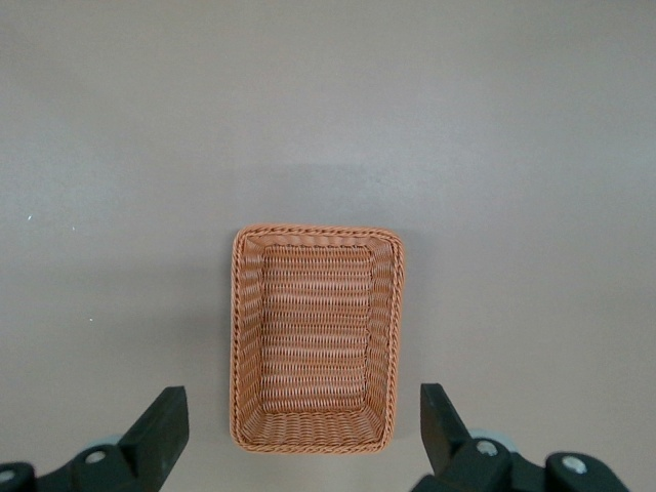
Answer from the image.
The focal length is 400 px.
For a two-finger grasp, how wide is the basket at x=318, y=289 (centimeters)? 24.0 cm
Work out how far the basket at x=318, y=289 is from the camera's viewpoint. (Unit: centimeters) 62.3 cm
